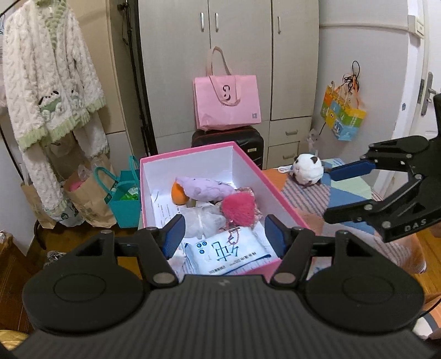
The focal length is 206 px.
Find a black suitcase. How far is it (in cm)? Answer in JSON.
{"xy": [248, 141], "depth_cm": 100.8}
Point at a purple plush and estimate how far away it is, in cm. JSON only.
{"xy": [207, 189], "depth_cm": 34.6}
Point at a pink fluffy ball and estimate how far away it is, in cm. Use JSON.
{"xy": [238, 209], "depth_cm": 34.5}
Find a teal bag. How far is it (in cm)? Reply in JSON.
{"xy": [125, 201], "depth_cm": 88.5}
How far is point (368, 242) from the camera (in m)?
0.326
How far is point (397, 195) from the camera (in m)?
0.126
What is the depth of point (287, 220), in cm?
29.5
